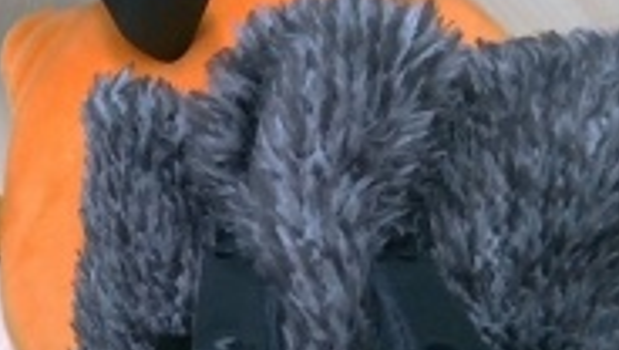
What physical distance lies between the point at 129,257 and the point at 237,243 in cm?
1.3

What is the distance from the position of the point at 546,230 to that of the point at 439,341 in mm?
27

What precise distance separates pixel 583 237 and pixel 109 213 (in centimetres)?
5.7

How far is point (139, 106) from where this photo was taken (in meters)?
0.087

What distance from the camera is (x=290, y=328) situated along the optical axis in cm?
7.7

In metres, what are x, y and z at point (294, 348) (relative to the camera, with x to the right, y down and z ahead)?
(-0.002, 0.018, 0.076)

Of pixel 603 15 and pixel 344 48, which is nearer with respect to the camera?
pixel 344 48

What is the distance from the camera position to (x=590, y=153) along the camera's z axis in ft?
0.307

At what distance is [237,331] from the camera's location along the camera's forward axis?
0.070 m

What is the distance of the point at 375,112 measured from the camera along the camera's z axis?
85 mm

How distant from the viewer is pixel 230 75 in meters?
0.088

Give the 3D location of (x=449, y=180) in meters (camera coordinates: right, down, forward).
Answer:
(0.017, 0.001, 0.092)

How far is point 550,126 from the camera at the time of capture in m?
0.095

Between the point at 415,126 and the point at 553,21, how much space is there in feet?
0.887

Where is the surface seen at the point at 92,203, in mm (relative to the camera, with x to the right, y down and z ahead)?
(-26, 3, 86)

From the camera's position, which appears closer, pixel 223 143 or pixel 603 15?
pixel 223 143

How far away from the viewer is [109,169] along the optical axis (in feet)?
0.281

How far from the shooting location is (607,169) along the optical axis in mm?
93

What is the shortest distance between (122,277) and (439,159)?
40 millimetres
